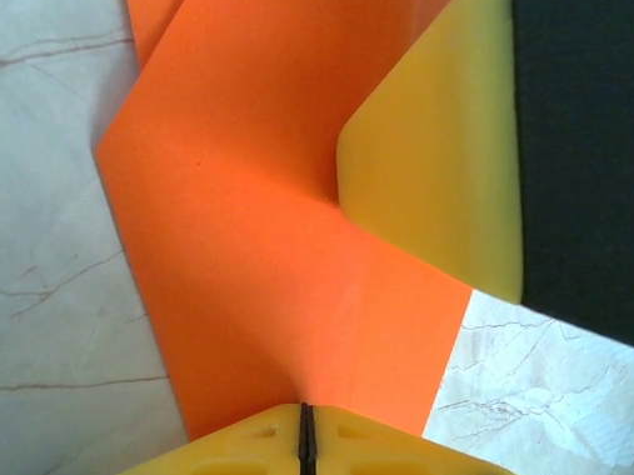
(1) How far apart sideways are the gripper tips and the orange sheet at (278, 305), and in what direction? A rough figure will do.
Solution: 5 millimeters left to line up with the orange sheet at (278, 305).
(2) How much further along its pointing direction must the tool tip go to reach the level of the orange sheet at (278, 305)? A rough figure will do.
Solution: Roughly 7 millimeters ahead of the tips.
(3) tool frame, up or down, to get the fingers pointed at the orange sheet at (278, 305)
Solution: For pointing at the orange sheet at (278, 305), the required vertical shift in gripper coordinates is up.
